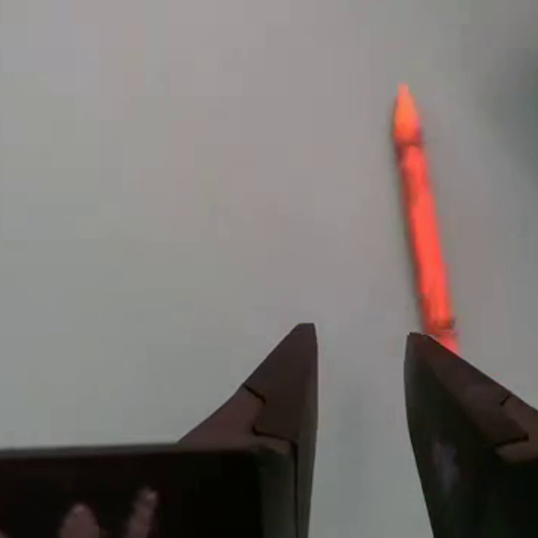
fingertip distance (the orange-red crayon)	81mm.
